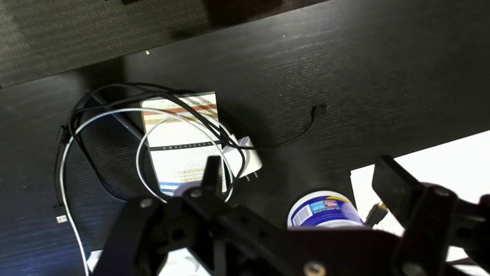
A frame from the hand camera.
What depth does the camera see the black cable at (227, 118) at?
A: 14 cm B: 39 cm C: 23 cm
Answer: B
